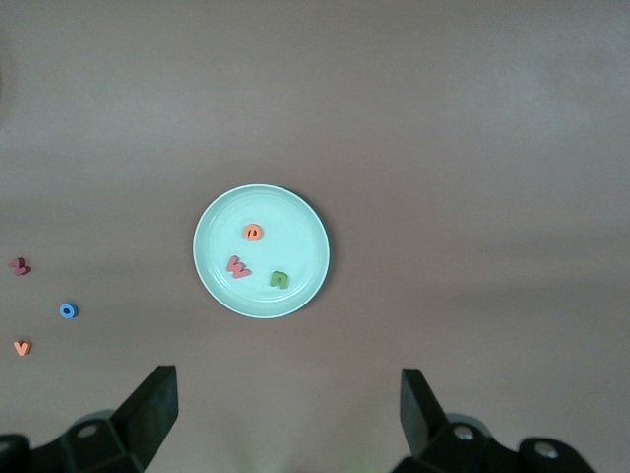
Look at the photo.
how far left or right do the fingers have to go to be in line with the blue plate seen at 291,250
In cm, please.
left 2.3 centimeters
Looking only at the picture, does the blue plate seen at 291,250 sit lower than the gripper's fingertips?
no
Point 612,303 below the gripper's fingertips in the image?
no
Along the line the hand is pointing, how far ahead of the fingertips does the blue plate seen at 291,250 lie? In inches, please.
about 15.8 inches
